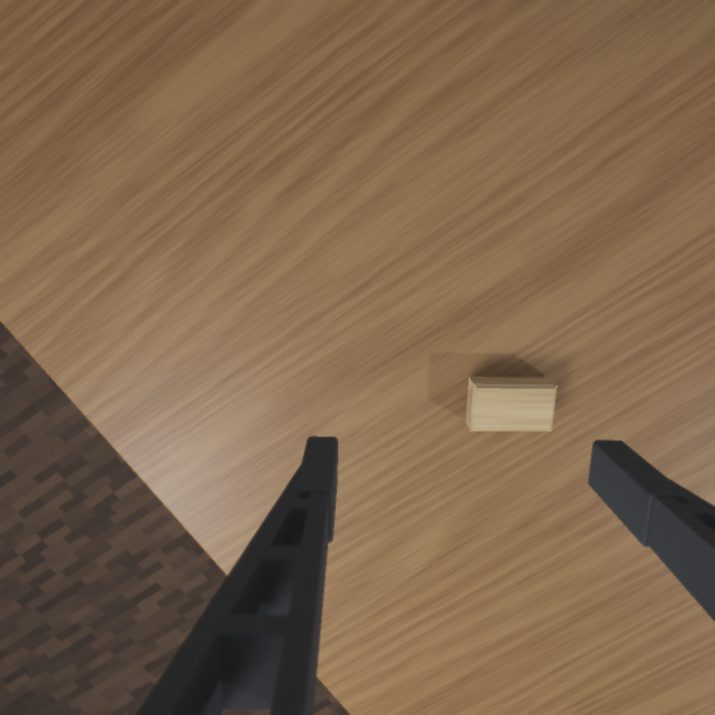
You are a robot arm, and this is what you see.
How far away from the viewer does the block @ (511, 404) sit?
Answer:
23.1 cm
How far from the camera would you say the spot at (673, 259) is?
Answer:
22.7 cm
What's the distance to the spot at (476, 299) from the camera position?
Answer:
23.1 cm
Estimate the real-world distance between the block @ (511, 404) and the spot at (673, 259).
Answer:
9.1 cm
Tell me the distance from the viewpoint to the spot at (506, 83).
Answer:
20.8 cm
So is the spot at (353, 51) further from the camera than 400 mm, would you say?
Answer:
no
